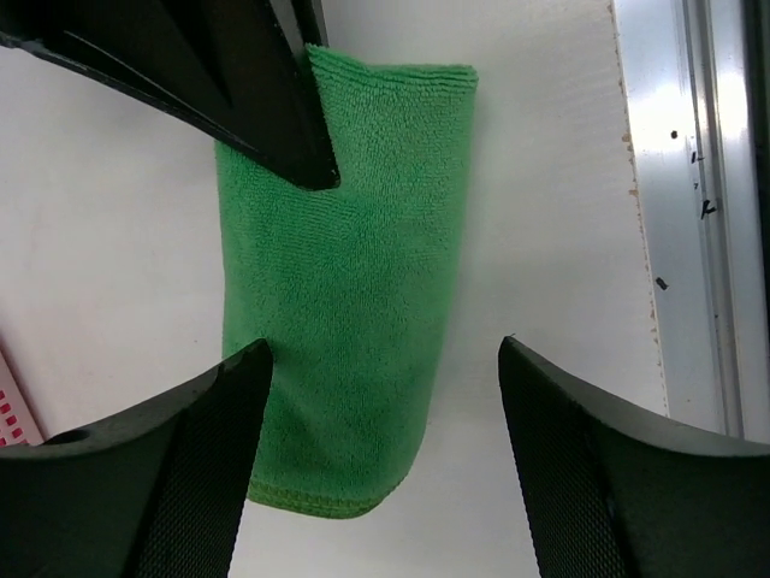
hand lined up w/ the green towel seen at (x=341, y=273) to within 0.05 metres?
yes
